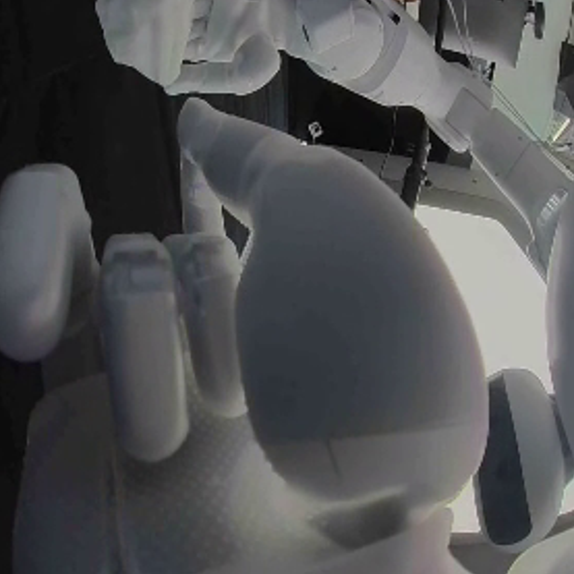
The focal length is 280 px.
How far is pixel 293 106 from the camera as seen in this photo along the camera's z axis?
2771 mm

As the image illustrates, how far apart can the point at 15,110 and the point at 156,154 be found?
0.565 m

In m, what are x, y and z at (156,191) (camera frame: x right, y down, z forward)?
(-0.490, -0.275, 0.939)

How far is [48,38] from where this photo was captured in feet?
1.131

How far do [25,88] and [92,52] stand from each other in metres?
0.213

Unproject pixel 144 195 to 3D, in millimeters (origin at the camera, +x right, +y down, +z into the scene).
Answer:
(-504, -244, 871)

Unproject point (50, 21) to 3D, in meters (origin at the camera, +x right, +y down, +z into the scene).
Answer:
(-0.510, -0.432, 0.333)

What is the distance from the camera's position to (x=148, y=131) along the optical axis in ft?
2.638

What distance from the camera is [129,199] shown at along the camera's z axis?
2.629ft

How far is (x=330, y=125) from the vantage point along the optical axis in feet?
9.471

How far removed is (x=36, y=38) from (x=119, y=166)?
412 millimetres

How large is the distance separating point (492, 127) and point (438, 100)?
0.123 meters

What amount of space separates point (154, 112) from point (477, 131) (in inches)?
37.14

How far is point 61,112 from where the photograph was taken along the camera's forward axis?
0.448 metres

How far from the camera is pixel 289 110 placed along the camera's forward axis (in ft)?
9.179

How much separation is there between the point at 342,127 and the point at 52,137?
2.963m

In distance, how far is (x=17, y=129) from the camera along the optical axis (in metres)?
0.352

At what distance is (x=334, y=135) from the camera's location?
2955 mm
